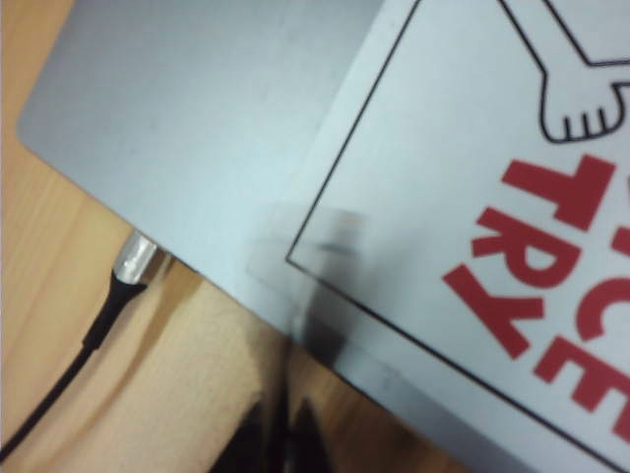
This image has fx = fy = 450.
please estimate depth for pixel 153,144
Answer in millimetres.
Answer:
132 millimetres
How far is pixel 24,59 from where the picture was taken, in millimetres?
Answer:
231 millimetres
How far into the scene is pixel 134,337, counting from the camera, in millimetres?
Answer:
148 millimetres
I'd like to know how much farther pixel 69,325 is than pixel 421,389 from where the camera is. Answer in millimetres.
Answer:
85 millimetres
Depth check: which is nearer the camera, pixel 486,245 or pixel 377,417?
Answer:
pixel 486,245
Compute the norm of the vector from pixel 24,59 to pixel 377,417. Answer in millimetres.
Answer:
248 millimetres
